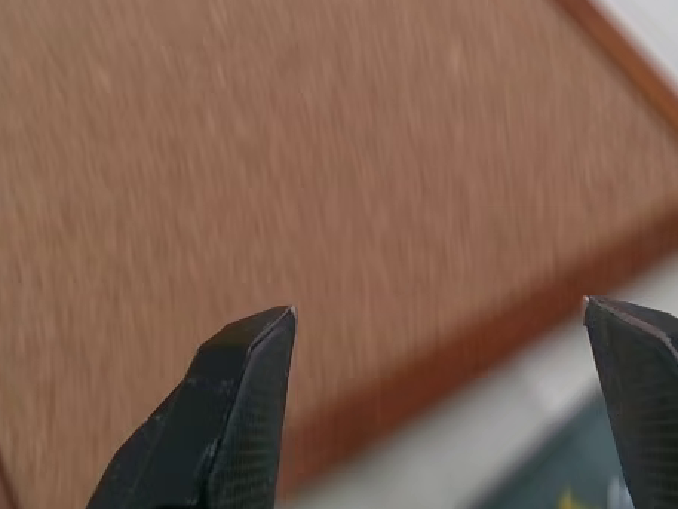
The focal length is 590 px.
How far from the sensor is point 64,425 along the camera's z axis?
6.63 inches

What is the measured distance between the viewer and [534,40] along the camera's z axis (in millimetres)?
243

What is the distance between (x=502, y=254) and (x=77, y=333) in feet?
0.45

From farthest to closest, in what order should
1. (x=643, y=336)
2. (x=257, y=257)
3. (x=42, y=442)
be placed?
(x=257, y=257) > (x=42, y=442) > (x=643, y=336)

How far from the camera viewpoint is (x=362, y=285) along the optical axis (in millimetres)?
192

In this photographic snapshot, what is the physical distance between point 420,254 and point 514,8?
5.11 inches

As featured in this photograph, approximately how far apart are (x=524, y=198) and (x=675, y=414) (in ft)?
0.49

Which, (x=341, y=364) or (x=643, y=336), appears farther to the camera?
(x=341, y=364)

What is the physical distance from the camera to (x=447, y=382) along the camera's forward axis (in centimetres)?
18.0

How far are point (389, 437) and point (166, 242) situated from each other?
94 mm

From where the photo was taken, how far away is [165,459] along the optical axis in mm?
64

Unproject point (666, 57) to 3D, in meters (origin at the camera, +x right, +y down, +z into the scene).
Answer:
(0.151, -0.091, 0.256)

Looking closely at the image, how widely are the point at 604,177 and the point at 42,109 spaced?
207 millimetres

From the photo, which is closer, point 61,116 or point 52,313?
point 52,313

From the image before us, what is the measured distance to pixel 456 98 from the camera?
0.23m

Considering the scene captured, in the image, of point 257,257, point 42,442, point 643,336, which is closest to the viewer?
point 643,336

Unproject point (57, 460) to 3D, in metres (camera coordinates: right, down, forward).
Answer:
(-0.077, 0.057, 0.164)

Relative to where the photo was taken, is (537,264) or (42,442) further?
(537,264)

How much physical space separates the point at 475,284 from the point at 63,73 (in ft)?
0.55

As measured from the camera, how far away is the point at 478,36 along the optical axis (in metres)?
0.24

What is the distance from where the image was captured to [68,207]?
19.7 cm

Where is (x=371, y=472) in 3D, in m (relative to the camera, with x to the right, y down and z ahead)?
(0.010, 0.066, 0.174)

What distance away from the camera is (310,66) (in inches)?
8.98
